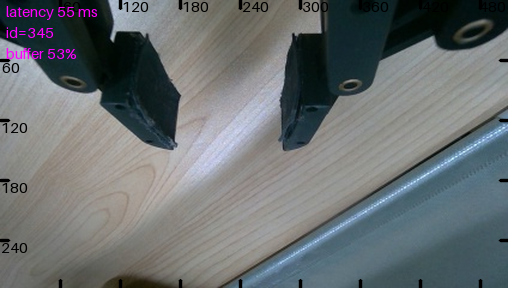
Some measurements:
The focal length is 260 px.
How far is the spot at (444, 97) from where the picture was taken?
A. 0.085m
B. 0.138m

B.

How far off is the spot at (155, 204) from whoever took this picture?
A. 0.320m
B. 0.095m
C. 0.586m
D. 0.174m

D.

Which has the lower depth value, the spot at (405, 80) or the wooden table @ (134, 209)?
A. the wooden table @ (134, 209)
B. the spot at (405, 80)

B.

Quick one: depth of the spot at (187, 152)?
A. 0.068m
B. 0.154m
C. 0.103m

B.

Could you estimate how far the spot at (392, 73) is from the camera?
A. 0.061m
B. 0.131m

B.

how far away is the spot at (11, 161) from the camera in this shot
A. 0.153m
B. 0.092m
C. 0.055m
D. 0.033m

A.

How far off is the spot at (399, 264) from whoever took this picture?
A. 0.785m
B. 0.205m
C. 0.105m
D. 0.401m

B.

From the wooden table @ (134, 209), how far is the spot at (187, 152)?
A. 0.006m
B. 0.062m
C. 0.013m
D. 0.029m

B.

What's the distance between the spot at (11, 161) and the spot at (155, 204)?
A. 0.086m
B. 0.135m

A.

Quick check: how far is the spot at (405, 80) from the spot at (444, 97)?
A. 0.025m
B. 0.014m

A.

